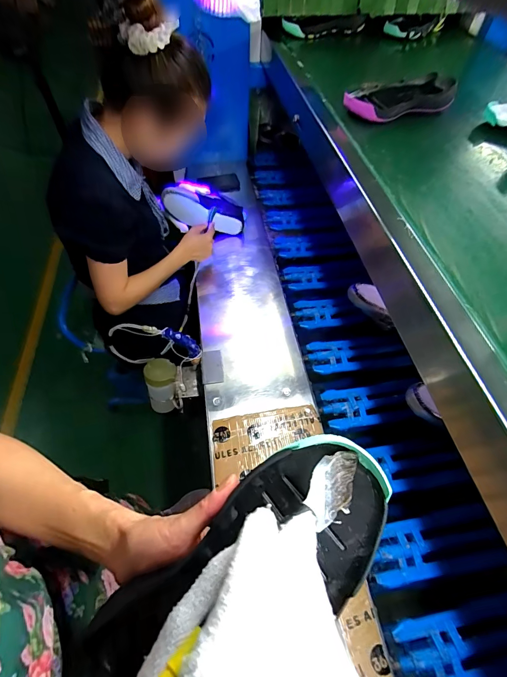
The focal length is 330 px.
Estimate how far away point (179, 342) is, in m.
0.708
